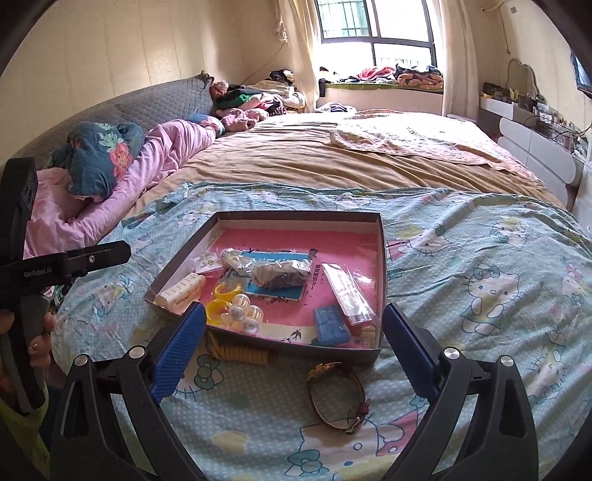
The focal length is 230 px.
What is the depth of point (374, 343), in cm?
19.2
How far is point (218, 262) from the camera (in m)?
0.325
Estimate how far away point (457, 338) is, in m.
0.186
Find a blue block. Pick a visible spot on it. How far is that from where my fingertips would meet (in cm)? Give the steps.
Where the fingertips would meet: pixel (295, 306), depth ≈ 12.9 cm
Blue block: pixel (332, 331), depth ≈ 20.6 cm
Forward = object depth − fingertip depth = 20.6 − 12.9 = 7.7 cm
Right of the fingertips ≈ 3.6 cm
Down from the fingertips ≈ 4.9 cm
Distance = √(forward² + right² + down²) = √(7.7² + 3.6² + 4.9²) = 9.8 cm
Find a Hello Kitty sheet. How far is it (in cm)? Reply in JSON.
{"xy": [477, 274], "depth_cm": 23.3}
